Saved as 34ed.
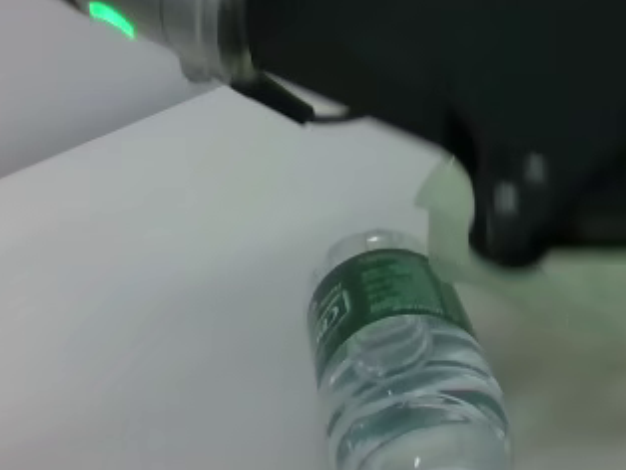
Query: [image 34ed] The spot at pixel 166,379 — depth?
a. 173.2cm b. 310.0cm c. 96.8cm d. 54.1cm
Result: d.
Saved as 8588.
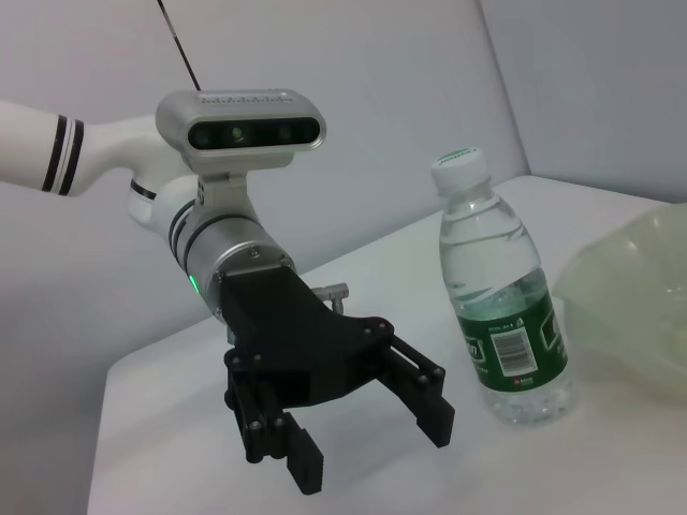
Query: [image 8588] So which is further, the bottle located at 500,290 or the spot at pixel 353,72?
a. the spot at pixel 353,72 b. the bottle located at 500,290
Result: a.
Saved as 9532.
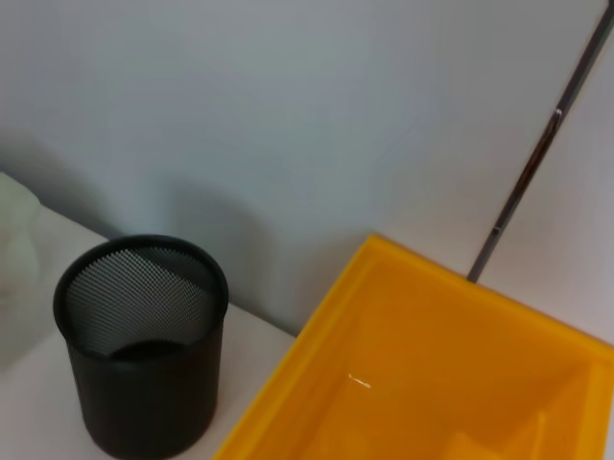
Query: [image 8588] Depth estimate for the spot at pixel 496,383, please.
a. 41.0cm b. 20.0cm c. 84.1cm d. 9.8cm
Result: a.
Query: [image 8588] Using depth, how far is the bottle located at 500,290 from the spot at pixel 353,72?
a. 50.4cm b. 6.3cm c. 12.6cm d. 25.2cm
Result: a.
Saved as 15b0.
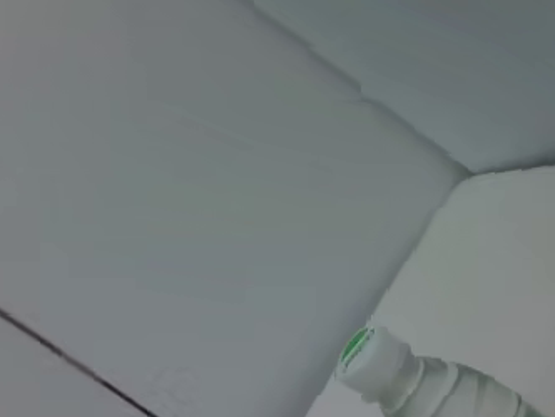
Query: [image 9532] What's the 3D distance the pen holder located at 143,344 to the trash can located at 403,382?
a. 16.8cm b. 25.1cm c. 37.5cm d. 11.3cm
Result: a.
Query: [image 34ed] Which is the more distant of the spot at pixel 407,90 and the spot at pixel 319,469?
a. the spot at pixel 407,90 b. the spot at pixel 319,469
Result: b.
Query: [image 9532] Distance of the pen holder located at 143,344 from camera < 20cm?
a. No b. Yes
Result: a.
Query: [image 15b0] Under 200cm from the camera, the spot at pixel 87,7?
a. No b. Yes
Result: b.
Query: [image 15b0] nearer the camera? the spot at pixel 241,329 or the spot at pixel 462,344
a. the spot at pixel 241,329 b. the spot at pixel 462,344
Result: b.
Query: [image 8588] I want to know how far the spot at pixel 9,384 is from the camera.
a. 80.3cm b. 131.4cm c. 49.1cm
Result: a.
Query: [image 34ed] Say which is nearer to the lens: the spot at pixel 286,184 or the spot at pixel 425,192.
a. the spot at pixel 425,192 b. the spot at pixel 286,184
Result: a.
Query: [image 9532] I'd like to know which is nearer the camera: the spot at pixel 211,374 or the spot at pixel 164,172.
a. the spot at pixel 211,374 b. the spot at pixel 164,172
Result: a.
